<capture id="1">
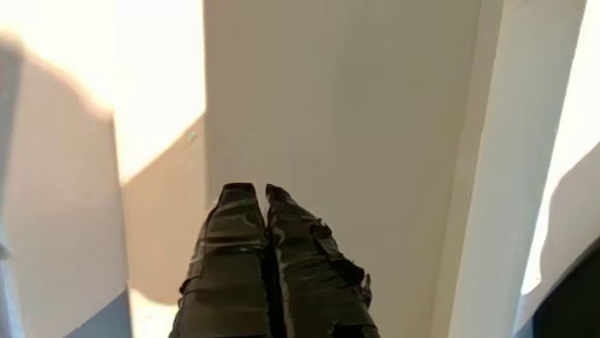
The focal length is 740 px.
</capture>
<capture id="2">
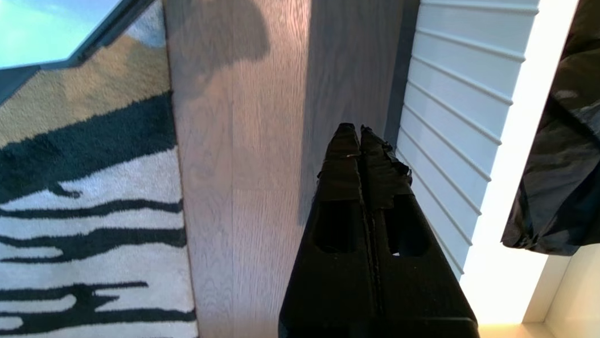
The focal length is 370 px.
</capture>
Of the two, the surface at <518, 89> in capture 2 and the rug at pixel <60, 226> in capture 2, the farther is the rug at pixel <60, 226> in capture 2.
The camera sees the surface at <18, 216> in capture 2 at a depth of sixty-three centimetres.
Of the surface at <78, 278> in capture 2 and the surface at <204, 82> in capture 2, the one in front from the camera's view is the surface at <204, 82> in capture 2.
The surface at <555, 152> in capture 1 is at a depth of fifteen centimetres.
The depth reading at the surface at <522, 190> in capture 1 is fifteen centimetres.
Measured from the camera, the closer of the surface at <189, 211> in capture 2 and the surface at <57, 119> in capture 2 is the surface at <57, 119> in capture 2.
